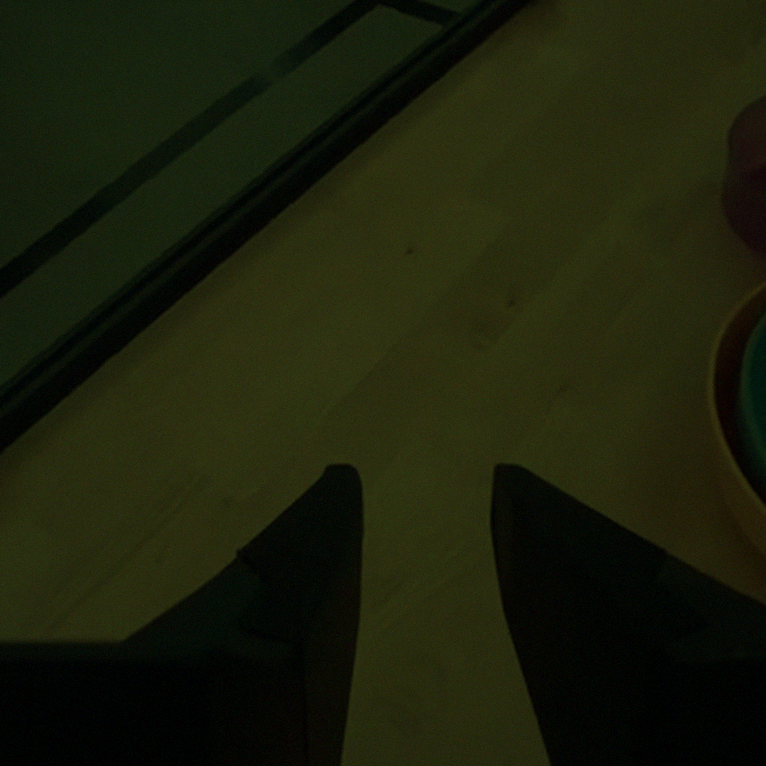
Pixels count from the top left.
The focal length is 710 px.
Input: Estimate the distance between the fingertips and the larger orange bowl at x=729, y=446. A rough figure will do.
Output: 23 cm
